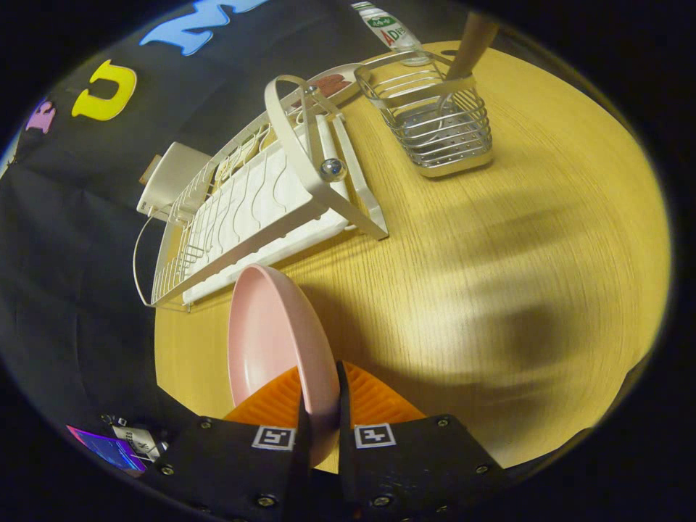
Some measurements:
What distance separates the spot at (164,209) from the camera?
a) 41.0cm b) 80.0cm
a) 41.0cm
Check which of the spot at (446,153) and the spot at (516,262) is farther from the camera.
a) the spot at (516,262) b) the spot at (446,153)
b) the spot at (446,153)
please estimate depth for the spot at (341,168)
a) 25.7cm b) 111.6cm c) 12.3cm d) 53.6cm
c) 12.3cm
Estimate the distance between the camera and the spot at (288,169).
a) 116.8cm b) 30.3cm c) 59.4cm
b) 30.3cm
Estimate the real-world distance between the spot at (516,262) and the spot at (341,168).
a) 13.0cm b) 24.2cm c) 45.4cm d) 84.9cm
a) 13.0cm
